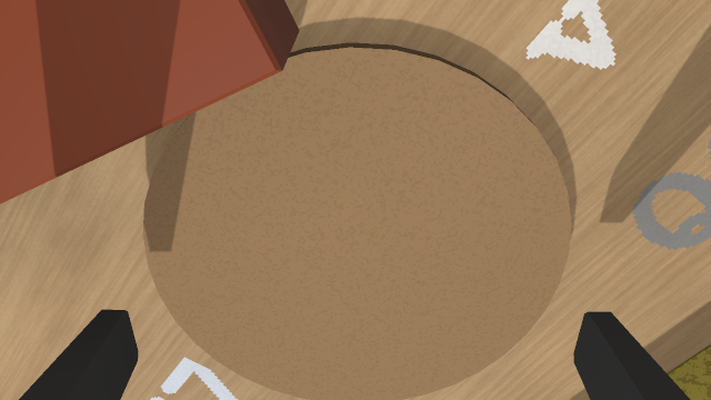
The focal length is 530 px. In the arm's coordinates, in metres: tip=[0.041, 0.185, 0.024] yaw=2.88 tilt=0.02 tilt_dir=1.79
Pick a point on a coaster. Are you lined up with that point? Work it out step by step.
Coaster: pixel (358, 225)
Where the gripper would land: (355, 289)
Error right in the picture ≈ 0.001 m
Error up in the picture ≈ 0.019 m
Picture right, in the arm's axes = (cos(yaw), sin(yaw)) = (cos(2.88), sin(2.88)) = (-0.966, 0.259)
Picture up, in the arm's axes = (-sin(yaw), cos(yaw)) = (-0.259, -0.966)
Move = error right × picture right + error up × picture up = 0.001 × (-0.966, 0.259) + 0.019 × (-0.259, -0.966) = (-0.006, -0.018) m
Goal = tip + move = (0.041, 0.185) + (-0.006, -0.018) = (0.035, 0.167) m
Distance to move = √((-0.006)² + (-0.018)²) = 0.019 m
Lined up (within 0.02 m)? 0.019 < 0.02, so yes
